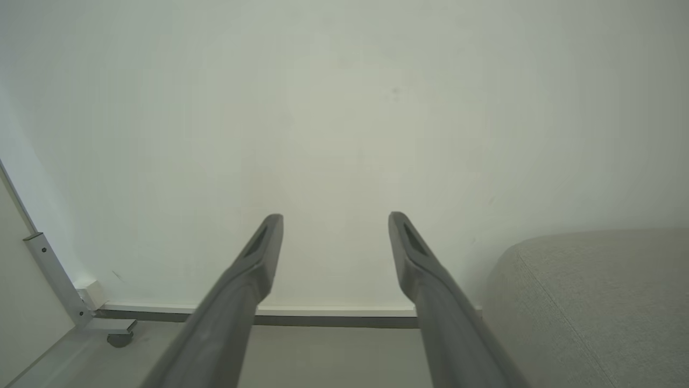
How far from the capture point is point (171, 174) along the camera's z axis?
603 mm

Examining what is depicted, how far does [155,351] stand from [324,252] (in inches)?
21.42

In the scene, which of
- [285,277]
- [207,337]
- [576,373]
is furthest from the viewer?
[285,277]

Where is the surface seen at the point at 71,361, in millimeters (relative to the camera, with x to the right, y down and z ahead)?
(-761, 410, 689)

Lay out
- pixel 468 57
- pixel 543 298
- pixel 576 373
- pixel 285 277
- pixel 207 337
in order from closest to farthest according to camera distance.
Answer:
1. pixel 207 337
2. pixel 576 373
3. pixel 543 298
4. pixel 468 57
5. pixel 285 277

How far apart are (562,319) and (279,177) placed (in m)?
0.518

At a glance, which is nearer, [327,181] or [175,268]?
[327,181]

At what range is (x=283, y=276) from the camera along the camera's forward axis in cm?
66.6

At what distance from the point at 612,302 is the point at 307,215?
0.502 meters

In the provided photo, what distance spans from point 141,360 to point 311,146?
72.4 cm

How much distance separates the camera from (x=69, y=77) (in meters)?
0.549

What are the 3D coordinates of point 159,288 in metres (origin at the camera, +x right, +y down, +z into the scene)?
(-0.535, 0.211, 0.748)

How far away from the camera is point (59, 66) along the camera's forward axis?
542mm

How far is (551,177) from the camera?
0.482 meters

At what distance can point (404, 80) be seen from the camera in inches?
18.10

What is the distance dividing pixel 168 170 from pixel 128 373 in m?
0.531

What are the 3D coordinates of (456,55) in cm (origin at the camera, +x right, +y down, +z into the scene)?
(18.7, -26.7, 43.3)

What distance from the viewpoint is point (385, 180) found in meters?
0.534

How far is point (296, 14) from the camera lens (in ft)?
1.463

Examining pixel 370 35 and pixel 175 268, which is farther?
pixel 175 268

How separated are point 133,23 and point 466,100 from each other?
65.0 centimetres

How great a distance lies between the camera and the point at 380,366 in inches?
23.22
